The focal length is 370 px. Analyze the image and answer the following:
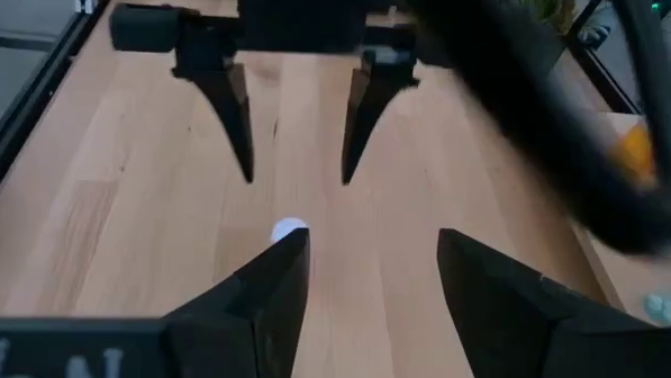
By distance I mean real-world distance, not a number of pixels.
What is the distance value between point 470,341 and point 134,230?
0.299 meters

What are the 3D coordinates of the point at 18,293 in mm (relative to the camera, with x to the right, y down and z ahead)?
(-232, 76, 266)

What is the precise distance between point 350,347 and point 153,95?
0.333 m

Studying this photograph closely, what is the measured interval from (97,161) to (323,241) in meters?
0.225

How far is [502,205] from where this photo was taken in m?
0.392

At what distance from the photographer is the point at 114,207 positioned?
31.7cm

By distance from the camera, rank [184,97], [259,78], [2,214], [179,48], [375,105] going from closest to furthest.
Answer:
[179,48] < [375,105] < [2,214] < [184,97] < [259,78]

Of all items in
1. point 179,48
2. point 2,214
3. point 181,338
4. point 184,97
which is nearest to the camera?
point 181,338

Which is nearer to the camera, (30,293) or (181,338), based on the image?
(181,338)

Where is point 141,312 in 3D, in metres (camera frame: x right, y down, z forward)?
(-0.145, 0.092, 0.272)

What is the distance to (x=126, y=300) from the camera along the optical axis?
274 millimetres

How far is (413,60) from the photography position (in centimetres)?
20.3

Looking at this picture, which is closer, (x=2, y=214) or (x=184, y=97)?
(x=2, y=214)

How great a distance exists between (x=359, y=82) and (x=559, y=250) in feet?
0.943

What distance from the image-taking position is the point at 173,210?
1.065 ft

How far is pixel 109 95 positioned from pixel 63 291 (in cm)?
22.0

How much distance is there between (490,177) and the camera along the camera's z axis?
41.3 centimetres

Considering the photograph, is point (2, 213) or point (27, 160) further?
point (27, 160)

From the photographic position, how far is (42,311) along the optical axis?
0.261 metres

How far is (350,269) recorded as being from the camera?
0.319 metres

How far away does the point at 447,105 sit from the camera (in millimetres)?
481

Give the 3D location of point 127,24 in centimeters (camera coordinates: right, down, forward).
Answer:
(-9.6, -7.6, 16.9)

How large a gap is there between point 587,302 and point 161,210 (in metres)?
0.325
